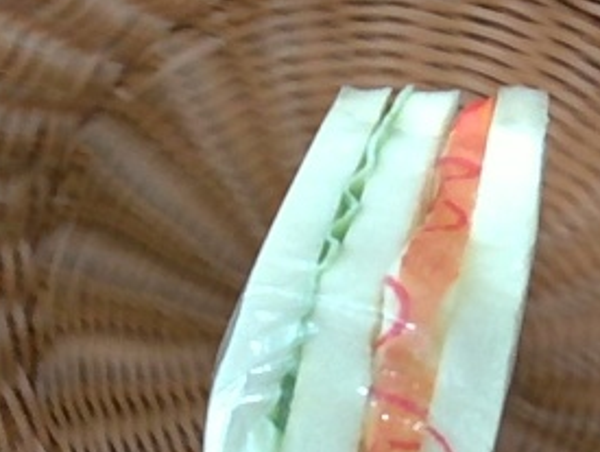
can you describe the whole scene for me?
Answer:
a sandwich with pale bread sits in clear wrapping, with a wavy green layer on one side and an orange-red layer with thin pinkish-red strands on the other. behind it is a brown woven wicker surface, like the inside of a basket. the bottom of the sandwich is cut off by the edge of the picture.
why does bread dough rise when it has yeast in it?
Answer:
the yeast feeds on sugars and gives off carbon dioxide gas, which puffs up the dough.
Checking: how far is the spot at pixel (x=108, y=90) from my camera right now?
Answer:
about 252 millimeters
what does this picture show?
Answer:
it shows a sandwich in clear plastic wrap against a brown woven wicker surface.
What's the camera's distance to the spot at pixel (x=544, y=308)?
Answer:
about 236 millimeters
